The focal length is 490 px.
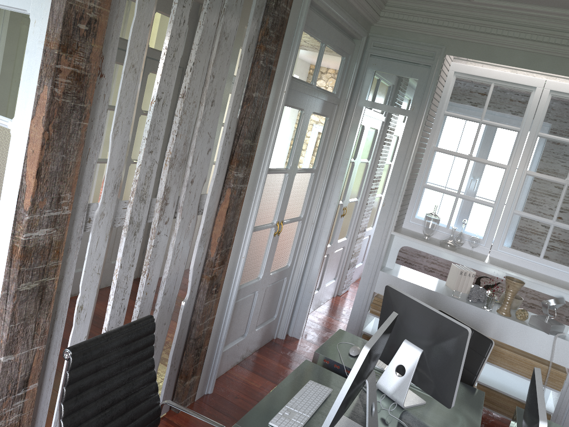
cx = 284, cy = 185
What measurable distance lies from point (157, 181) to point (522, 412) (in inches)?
136

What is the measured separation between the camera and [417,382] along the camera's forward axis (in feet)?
7.89

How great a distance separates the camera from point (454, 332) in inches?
87.1

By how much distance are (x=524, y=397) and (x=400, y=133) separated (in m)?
3.48

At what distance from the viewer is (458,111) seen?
4.12 metres

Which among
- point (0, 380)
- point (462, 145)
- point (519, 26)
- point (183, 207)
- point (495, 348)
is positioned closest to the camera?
point (0, 380)

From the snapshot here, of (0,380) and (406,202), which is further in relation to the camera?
(406,202)

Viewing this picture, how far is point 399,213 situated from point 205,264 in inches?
72.1

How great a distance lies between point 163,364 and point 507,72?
3471mm

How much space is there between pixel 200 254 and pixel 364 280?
1821 millimetres

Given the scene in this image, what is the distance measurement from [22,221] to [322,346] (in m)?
1.73

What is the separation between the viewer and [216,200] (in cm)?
277

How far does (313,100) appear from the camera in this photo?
356 centimetres

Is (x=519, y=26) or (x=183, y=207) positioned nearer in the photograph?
(x=183, y=207)

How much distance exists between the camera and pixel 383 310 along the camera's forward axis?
8.35 ft

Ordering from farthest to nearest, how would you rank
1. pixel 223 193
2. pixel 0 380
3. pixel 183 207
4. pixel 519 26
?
pixel 519 26 → pixel 223 193 → pixel 183 207 → pixel 0 380

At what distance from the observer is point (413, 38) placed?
3.91 meters

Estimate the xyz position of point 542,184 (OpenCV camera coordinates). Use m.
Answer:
(2.03, -0.01, 3.88)

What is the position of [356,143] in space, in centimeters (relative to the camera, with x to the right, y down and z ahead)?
(71, -42, 483)

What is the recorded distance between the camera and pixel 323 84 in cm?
368

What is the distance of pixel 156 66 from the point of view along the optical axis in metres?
4.21

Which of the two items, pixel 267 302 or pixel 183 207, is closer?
pixel 183 207

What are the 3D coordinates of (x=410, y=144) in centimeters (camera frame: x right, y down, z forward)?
(101, -33, 392)
